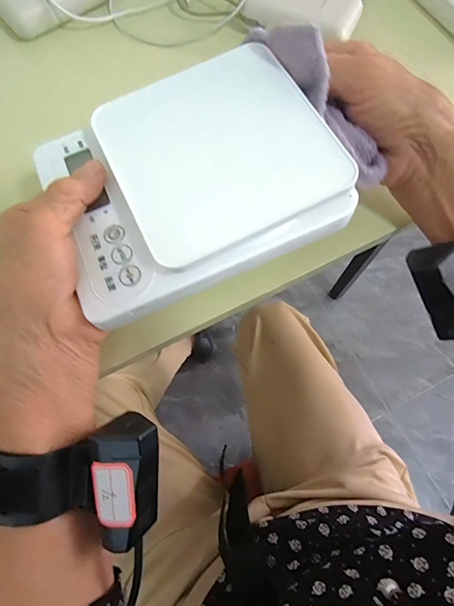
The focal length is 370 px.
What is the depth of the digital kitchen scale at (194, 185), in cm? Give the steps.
Endpoints: (77, 288), (357, 165)
Actual size ≈ 18.5 cm
Size in the image = sqrt((357 - 77)^2 + (288 - 165)^2) = 306 px
Depth = focal length * actual size / size in the image = 370 * 18.5 / 306 = 22.4 cm
